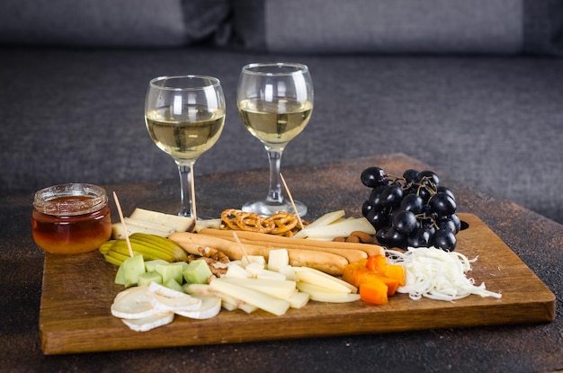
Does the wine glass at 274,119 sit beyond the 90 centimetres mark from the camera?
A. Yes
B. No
A
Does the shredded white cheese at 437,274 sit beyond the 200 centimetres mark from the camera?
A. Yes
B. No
B
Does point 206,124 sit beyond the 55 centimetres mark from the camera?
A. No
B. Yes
B
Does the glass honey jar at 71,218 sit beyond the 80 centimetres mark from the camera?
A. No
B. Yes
B
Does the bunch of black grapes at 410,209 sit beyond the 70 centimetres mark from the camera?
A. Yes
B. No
A
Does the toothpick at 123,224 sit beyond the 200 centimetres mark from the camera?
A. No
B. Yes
A
